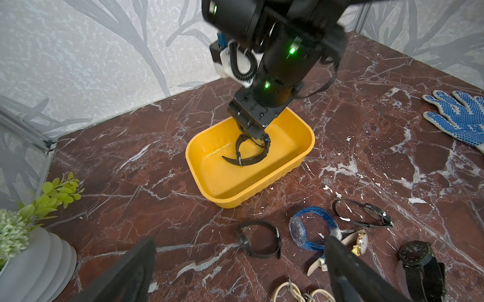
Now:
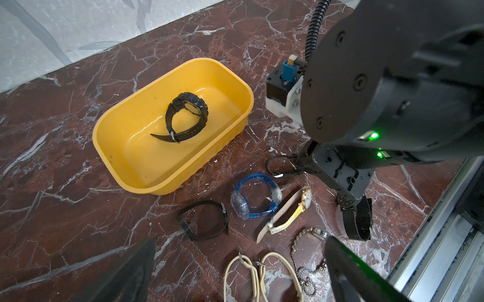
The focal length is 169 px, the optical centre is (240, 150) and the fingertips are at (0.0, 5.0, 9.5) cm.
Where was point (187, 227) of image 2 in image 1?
[245, 240]
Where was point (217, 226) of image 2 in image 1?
[269, 248]
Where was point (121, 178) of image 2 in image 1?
[202, 187]
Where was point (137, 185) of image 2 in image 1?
[210, 195]
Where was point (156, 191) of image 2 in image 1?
[222, 204]
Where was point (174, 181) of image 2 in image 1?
[239, 198]
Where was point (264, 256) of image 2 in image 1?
[313, 291]
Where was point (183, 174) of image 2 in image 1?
[247, 193]
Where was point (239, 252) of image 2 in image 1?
[289, 279]
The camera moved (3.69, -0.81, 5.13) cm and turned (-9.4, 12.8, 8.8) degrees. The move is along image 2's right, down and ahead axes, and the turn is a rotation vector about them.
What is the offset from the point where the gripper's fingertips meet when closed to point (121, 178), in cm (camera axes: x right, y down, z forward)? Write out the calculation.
Match in image 1: (202, 187)
Lens distortion: small
With the camera's turn undone = (202, 187) rotated by (9.4, -12.8, -8.8) degrees = (166, 169)
Parallax in x = 166 − 121 = 45 px
Pixels from centre = 166 − 240 = -74 px
Depth = (focal length × move right − pixels from centre × move ahead) / parallax = (169 × 3.69 − (-74) × 5.13) / 45 = (623.61 − (-379.62)) / 45 = 1003.23 / 45 = 22.3 cm
Right of the camera ≈ -15.8 cm
Down from the camera ≈ 3.5 cm
Offset = (right, down, depth) − fingertips = (-15.8, 3.5, 22.3) − (0.0, 5.0, 9.5) = (-15.8, -1.5, 12.8) cm
Would the fingertips close on that exact spot? no
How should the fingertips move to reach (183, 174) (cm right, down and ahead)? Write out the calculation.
Match in image 1: (247, 193)
Lens distortion: small
With the camera's turn undone = (247, 193) rotated by (9.4, -12.8, -8.8) degrees = (214, 166)
Parallax in x = 214 − 183 = 31 px
Pixels from centre = 214 − 240 = -26 px
Depth = (focal length × move right − pixels from centre × move ahead) / parallax = (169 × 3.69 − (-26) × 5.13) / 31 = (623.61 − (-133.38)) / 31 = 756.99 / 31 = 24.4 cm
Right of the camera ≈ -8.2 cm
Down from the camera ≈ 3.2 cm
Offset = (right, down, depth) − fingertips = (-8.2, 3.2, 24.4) − (0.0, 5.0, 9.5) = (-8.2, -1.8, 14.9) cm
Would the fingertips close on that exact spot? no
